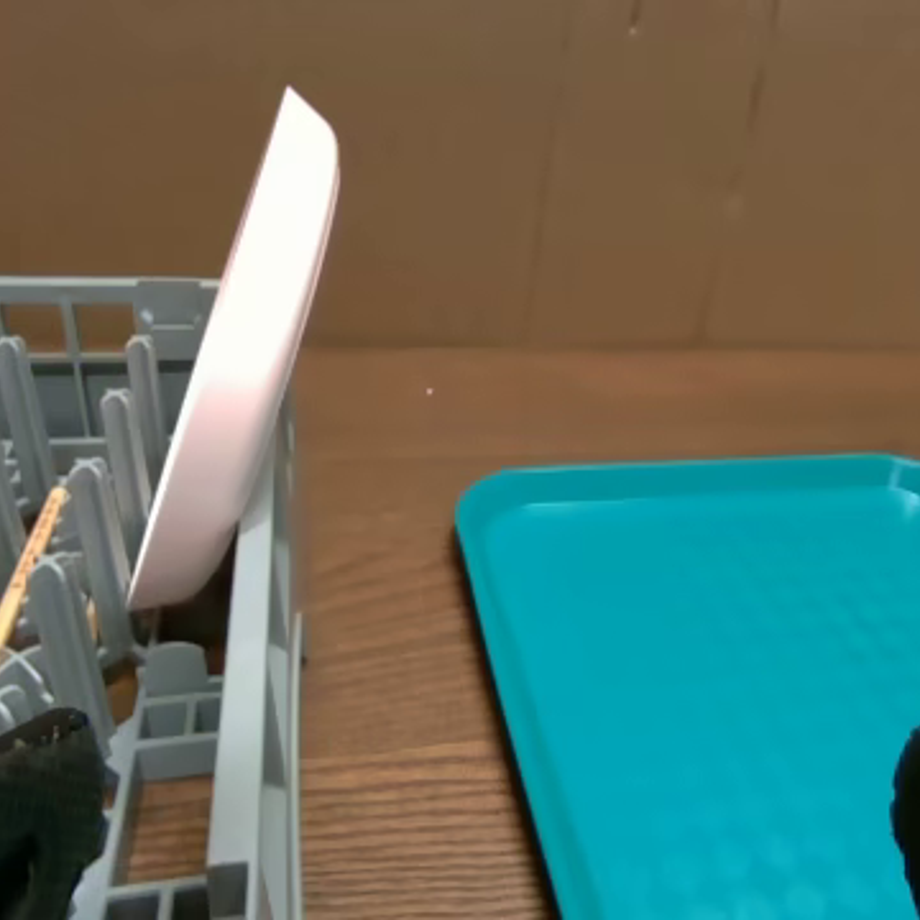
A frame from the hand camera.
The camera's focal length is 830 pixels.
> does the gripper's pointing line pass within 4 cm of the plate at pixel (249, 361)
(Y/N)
N.
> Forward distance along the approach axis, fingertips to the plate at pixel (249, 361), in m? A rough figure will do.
0.13
